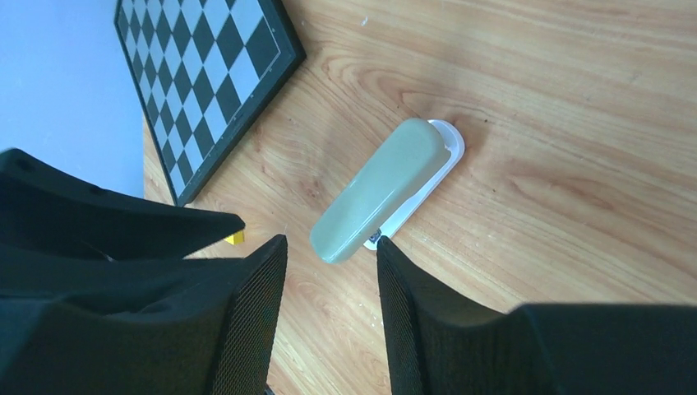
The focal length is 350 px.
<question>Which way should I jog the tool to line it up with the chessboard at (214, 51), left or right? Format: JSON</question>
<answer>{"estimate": "left"}</answer>
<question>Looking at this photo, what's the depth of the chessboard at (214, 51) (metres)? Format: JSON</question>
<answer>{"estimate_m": 0.337}</answer>
